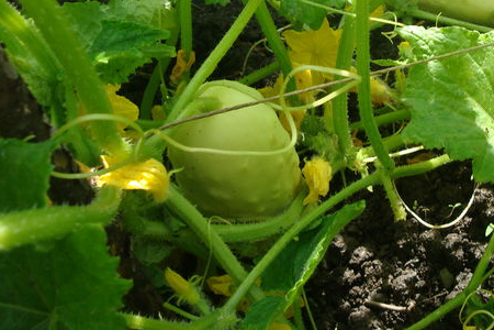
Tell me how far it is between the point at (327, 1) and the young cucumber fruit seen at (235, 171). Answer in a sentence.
The direct distance between the point at (327, 1) and the young cucumber fruit seen at (235, 171) works out to 11.8 centimeters.
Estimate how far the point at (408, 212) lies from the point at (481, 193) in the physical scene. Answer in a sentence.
The 3D distance between the point at (481, 193) and the point at (408, 212) comes to 4.6 centimeters.
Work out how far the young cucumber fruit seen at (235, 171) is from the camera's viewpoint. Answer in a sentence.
The young cucumber fruit seen at (235, 171) is at a depth of 56.2 centimeters.
